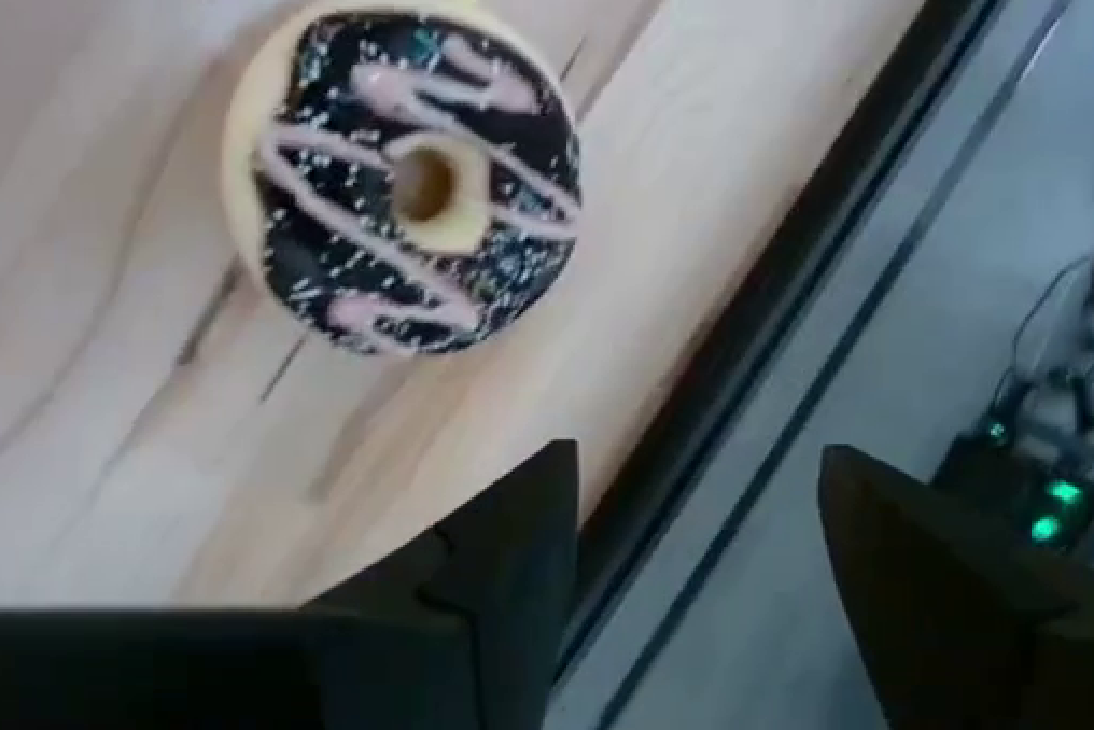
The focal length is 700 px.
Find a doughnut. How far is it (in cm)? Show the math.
Pixel: (399, 164)
Opposite edges: (220, 180), (577, 163)
Size in the image = √((577 - 220)² + (180 - 163)²) = 357 px
Real size ≈ 7.5 cm
Depth = focal length × real size / size in the image = 700 × 7.5 / 357 = 14.7 cm
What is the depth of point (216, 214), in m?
0.152
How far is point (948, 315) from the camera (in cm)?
218.0
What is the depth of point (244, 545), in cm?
18.2
